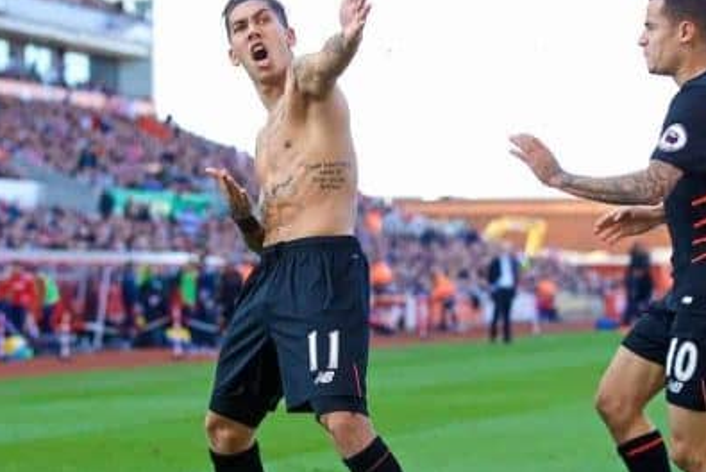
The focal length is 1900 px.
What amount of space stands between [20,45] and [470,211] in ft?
86.6

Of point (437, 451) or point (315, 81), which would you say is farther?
point (437, 451)

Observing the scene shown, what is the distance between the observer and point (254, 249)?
7539mm

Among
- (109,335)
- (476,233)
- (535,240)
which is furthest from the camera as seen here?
(535,240)

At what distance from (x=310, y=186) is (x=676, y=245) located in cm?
136

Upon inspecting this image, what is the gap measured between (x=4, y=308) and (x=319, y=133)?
81.8 ft

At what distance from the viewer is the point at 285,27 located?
721 centimetres

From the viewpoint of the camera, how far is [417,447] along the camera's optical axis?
13.9 metres

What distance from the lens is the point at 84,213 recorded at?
4287 centimetres

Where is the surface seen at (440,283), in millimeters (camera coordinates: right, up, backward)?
(2074, -1122, -45022)

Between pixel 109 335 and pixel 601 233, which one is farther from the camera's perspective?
pixel 109 335

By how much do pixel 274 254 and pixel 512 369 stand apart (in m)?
19.0

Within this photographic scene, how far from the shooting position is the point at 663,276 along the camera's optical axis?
180 ft

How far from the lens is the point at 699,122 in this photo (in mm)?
6684

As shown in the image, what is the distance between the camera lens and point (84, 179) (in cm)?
4667

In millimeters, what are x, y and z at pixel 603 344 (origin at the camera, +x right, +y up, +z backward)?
(4627, -1999, -35088)

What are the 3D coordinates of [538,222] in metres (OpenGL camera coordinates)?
(7.41, 0.54, -75.78)

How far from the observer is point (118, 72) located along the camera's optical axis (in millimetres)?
62010

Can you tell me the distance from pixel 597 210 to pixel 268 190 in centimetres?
7221

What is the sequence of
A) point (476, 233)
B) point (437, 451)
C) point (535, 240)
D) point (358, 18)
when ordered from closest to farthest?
point (358, 18), point (437, 451), point (476, 233), point (535, 240)

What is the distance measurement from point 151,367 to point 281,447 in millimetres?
14592

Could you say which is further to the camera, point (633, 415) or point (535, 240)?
point (535, 240)

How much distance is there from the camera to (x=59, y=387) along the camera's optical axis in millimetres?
23254
